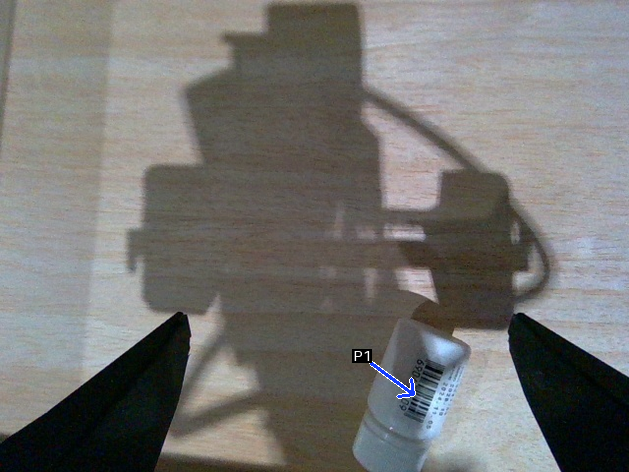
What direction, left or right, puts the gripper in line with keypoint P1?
Right.
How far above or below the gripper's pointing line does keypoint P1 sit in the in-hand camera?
Down by 3.0 cm.
